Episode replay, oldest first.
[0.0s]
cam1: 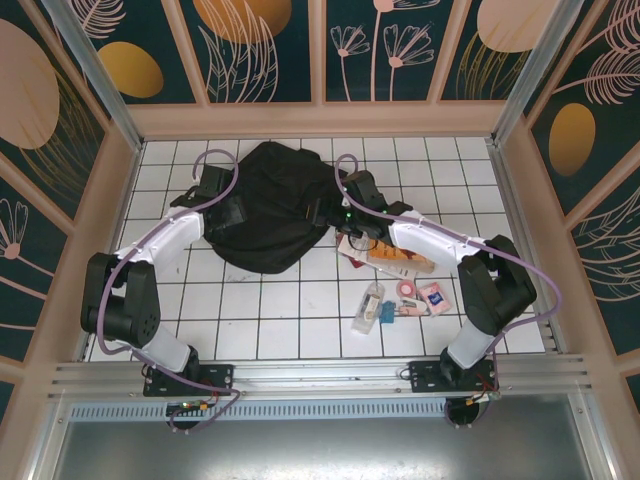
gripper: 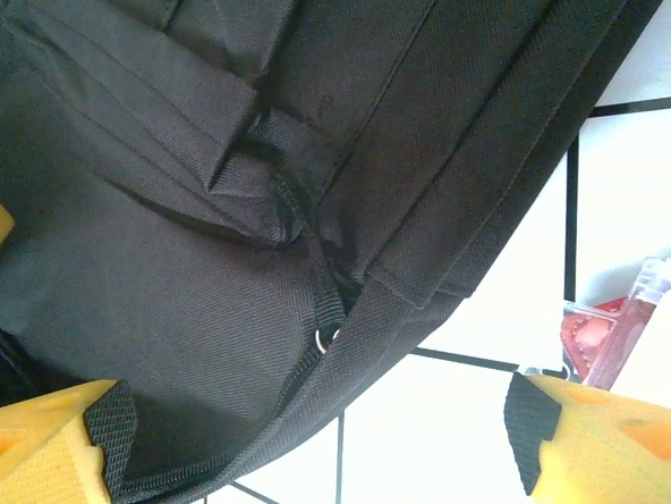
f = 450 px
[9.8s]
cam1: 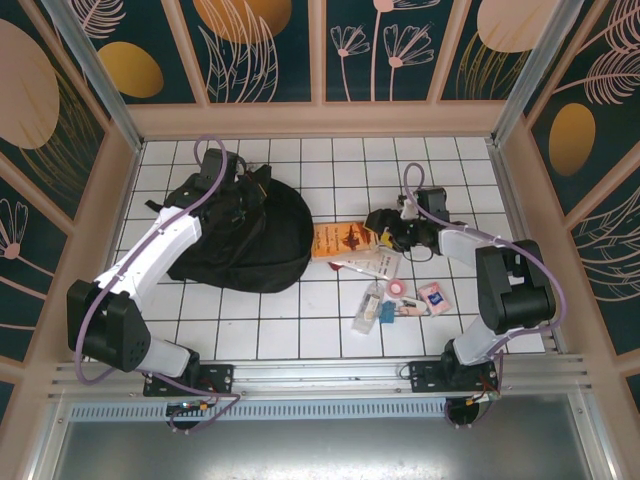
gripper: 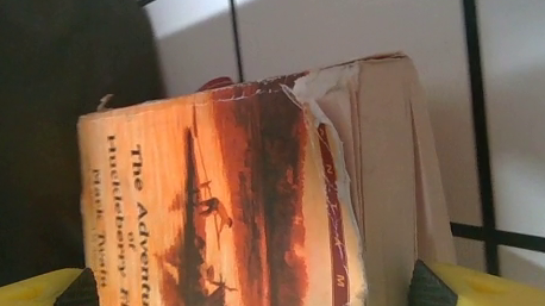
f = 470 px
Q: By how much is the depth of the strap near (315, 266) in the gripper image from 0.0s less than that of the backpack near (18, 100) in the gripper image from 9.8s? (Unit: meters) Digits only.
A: 0.08
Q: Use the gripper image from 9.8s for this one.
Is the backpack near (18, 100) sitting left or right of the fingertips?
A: left
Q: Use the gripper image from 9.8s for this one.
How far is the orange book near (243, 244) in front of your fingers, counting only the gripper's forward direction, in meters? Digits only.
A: 0.02
